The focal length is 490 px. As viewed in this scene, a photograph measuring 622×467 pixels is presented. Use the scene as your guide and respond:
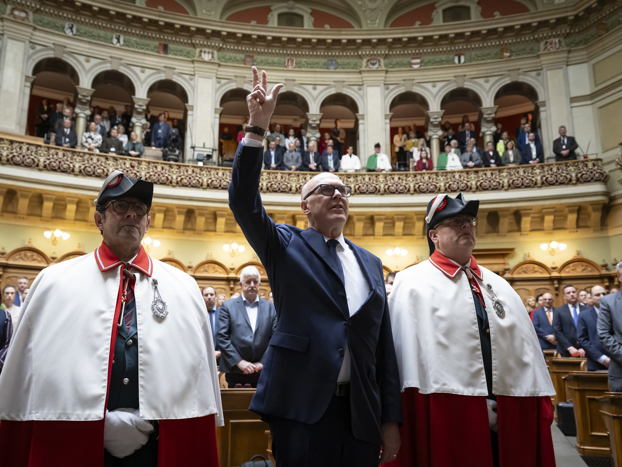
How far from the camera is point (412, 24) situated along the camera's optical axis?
52.1 ft

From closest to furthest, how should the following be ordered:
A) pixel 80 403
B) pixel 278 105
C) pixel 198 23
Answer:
1. pixel 80 403
2. pixel 198 23
3. pixel 278 105

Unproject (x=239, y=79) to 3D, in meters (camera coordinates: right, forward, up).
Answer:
(-2.13, 14.58, 4.56)

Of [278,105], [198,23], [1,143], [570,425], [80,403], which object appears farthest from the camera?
[278,105]

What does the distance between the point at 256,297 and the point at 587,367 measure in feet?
12.0

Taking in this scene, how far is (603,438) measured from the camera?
4.52 metres

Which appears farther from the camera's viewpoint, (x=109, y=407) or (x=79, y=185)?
(x=79, y=185)

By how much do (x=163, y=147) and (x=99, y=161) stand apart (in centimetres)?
185

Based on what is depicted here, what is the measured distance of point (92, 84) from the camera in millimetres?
14560

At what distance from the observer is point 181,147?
14260 mm

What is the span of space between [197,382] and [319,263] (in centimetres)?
66

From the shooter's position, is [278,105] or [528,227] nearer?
[528,227]

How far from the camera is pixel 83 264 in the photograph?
6.10ft

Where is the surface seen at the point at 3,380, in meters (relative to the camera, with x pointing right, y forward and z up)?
(-1.02, 1.62, -0.49)

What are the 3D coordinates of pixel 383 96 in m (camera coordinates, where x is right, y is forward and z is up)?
(2.17, 14.75, 4.07)

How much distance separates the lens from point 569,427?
17.6 ft

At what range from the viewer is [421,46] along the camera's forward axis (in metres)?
14.8

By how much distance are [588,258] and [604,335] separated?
9056 mm

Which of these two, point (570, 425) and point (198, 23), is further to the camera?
point (198, 23)

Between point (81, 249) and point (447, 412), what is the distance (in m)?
11.4

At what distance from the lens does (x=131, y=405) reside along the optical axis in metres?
1.71

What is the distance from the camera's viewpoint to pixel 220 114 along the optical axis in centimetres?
1590

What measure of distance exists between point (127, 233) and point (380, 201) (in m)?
11.3
